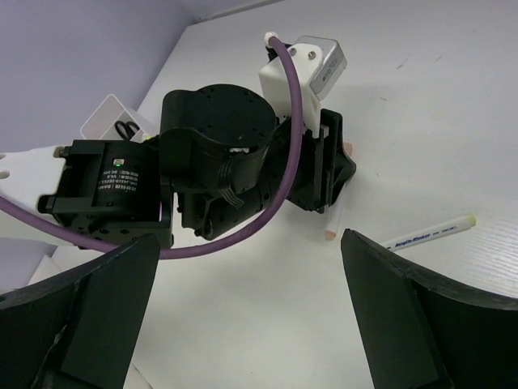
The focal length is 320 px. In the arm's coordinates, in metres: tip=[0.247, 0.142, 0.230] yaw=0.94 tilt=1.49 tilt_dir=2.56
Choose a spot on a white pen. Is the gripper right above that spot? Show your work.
White pen: at (463, 223)
Where the gripper would land: (380, 324)
Gap right in the picture ≈ 0.093 m
Gap up in the picture ≈ 0.073 m
Picture right, in the arm's axes = (cos(yaw), sin(yaw)) = (cos(0.94), sin(0.94)) = (0.590, 0.808)
Picture up, in the arm's axes = (-sin(yaw), cos(yaw)) = (-0.808, 0.590)
Move = gap right · picture right + gap up · picture up = 0.093 · (0.590, 0.808) + 0.073 · (-0.808, 0.590) = (-0.004, 0.118) m
Goal = tip + move = (0.247, 0.142) + (-0.004, 0.118) = (0.243, 0.260) m
Distance to move = √((-0.004)² + 0.118²) = 0.118 m
Lined up (within 0.02 m)? 0.118 ≥ 0.02, so no
